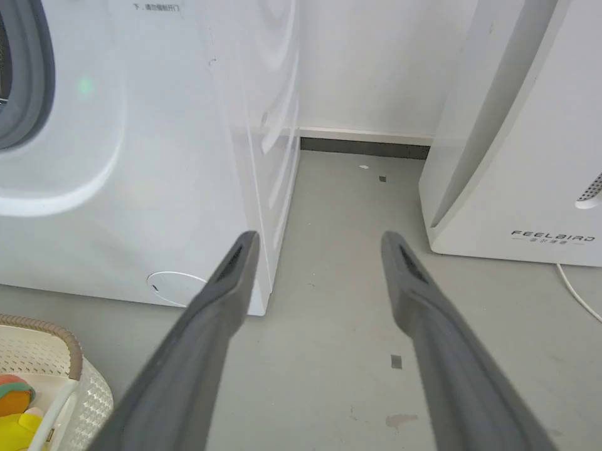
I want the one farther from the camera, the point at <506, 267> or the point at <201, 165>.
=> the point at <506, 267>
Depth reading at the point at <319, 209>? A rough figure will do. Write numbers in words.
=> seventy-three centimetres
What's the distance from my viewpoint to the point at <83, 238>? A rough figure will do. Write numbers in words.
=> forty centimetres
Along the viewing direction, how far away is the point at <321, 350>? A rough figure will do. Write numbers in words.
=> fifty centimetres
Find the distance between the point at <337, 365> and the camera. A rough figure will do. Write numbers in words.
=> forty-eight centimetres
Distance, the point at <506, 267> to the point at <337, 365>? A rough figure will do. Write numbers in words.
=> forty centimetres
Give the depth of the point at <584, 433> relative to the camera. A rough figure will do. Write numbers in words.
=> forty centimetres
